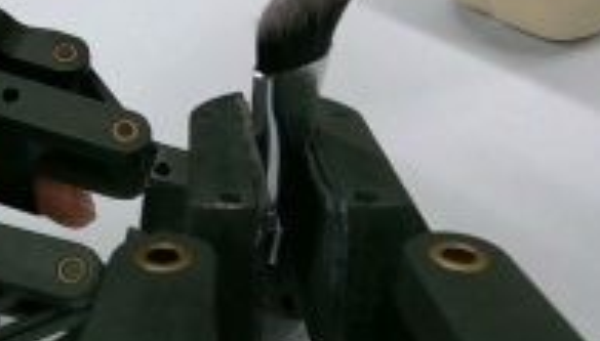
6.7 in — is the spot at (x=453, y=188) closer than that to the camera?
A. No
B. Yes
A
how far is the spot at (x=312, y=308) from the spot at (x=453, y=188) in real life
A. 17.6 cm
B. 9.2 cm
A
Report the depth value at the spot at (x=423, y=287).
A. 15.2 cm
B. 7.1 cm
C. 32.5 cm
B
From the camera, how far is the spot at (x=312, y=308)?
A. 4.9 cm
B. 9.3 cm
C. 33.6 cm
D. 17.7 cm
B
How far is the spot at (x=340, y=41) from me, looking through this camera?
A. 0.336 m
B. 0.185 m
A
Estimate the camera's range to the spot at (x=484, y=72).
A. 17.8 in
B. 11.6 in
B
